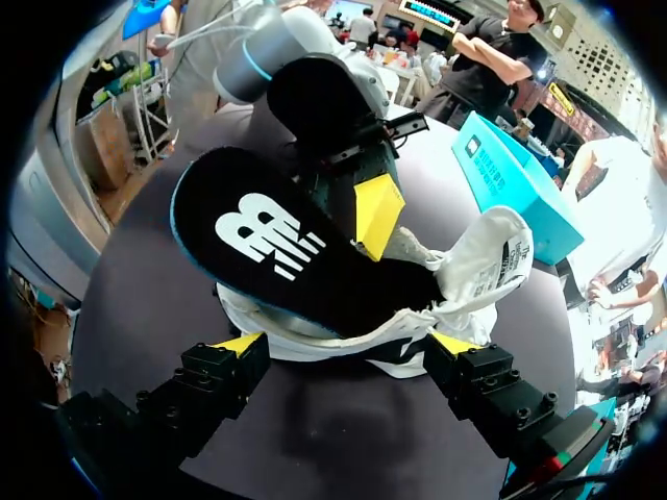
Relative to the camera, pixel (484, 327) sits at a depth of 179 mm.
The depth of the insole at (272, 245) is 76 mm.
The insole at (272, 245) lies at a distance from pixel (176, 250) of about 222 mm.
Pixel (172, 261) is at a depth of 198 mm.
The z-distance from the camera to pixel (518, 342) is 260 mm.
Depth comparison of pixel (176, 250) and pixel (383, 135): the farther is pixel (176, 250).
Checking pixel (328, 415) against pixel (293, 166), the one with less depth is pixel (328, 415).
